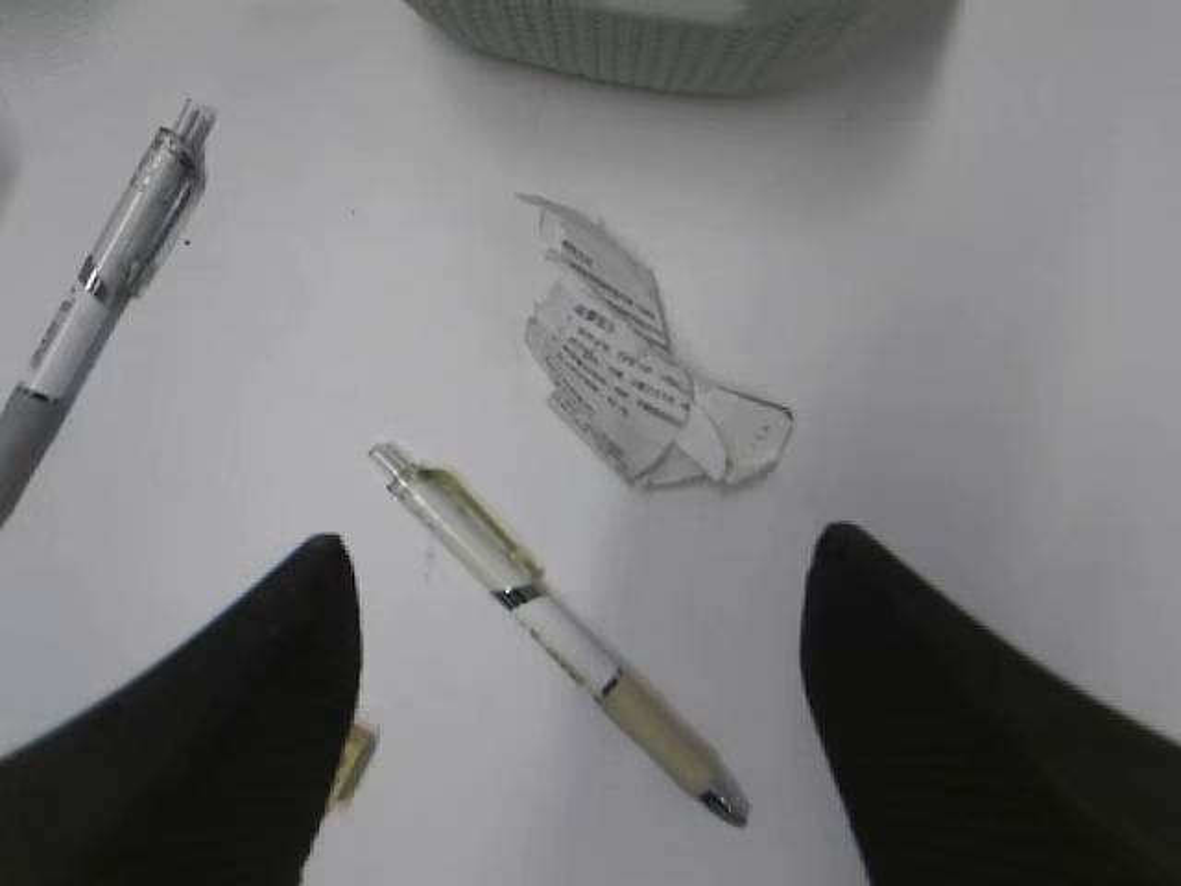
> How far should the jaws open to grab the cream pen at 556,630? In inches, please. Number only.
0.5
> Longest visible extent of the cream pen at 556,630? In inches, please. Number only.
5.8
> What is the distance between the camera and the paper at 628,370? In inches, please. Number only.
9.0
> distance from the cream pen at 556,630 to the paper at 628,370? In inches, please. Number only.
3.1
